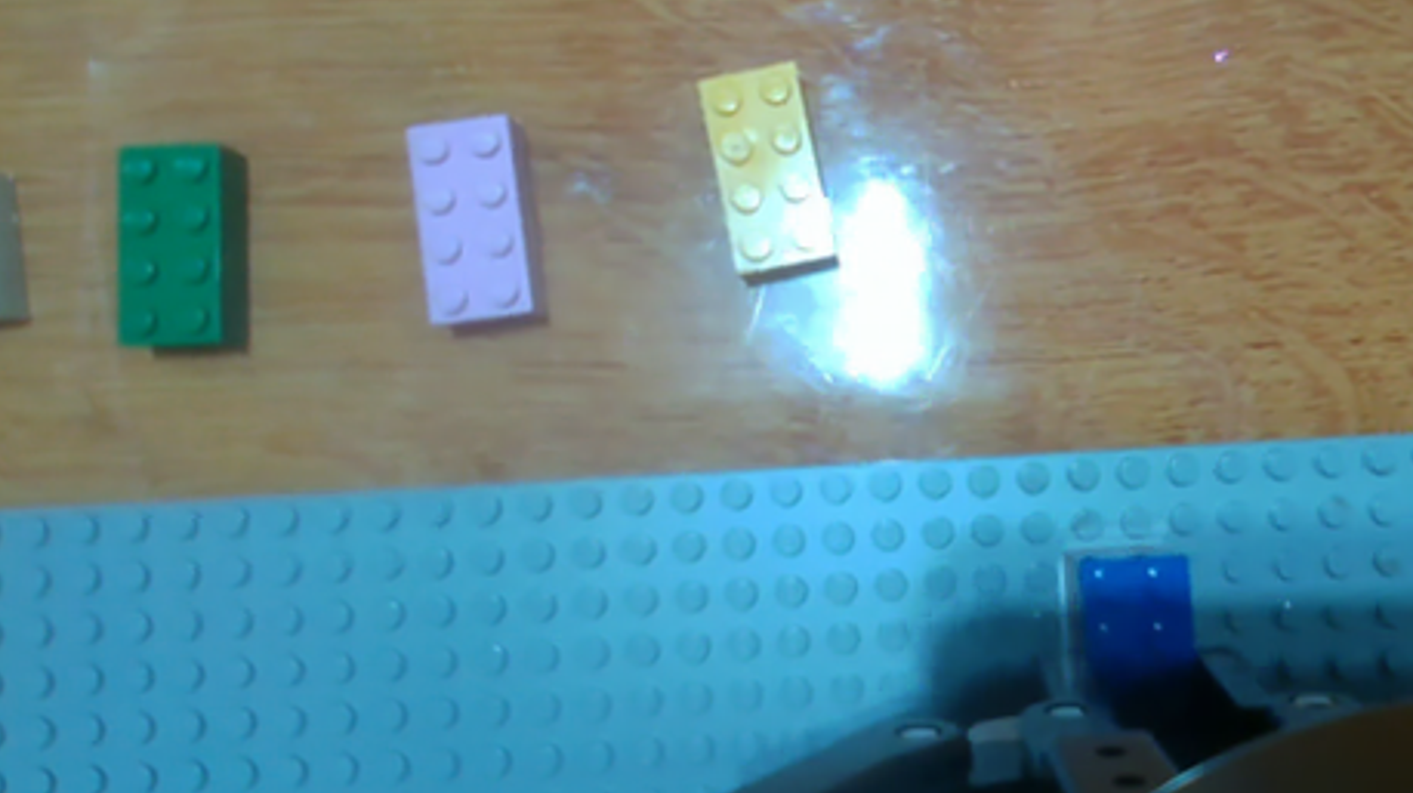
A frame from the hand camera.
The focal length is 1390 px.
Q1. If this photo were flipped upside down, would the yellow brick at x=754, y=109 appear below the blue Lego block at x=1139, y=640?
A1. yes

Q2. To push the purple block at x=467, y=168 away from the yellow brick at x=754, y=109, which side of the purple block at x=467, y=168 does my hand go on, left or right, from the camera's view?
A2. right

Q3. If the blue Lego block at x=1139, y=640 and the purple block at x=467, y=168 traded places in a tray, with the blue Lego block at x=1139, y=640 moving to where the purple block at x=467, y=168 is, which way in the image would the blue Lego block at x=1139, y=640 move, right or left?
A3. left

Q4. Scanning the image column by column from left to right, which do you reach first, the blue Lego block at x=1139, y=640 or the yellow brick at x=754, y=109?
A4. the yellow brick

Q5. In top-left-origin pixel coordinates, would checking whether the y of the blue Lego block at x=1139, y=640 is below the y of the yellow brick at x=754, y=109 numerically return true?
A5. no

